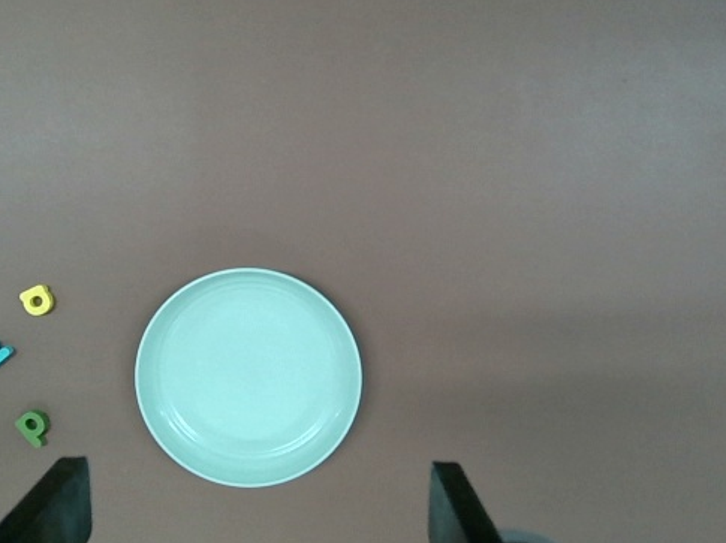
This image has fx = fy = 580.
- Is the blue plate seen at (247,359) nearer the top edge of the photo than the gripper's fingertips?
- Yes.
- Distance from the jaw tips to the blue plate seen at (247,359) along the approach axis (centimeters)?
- Approx. 35.7 cm.
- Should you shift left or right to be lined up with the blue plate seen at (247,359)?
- I'm going with left.
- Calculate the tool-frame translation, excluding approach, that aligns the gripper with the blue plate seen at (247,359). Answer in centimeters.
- It's 3.6 cm left and 6.9 cm down in the gripper's frame.
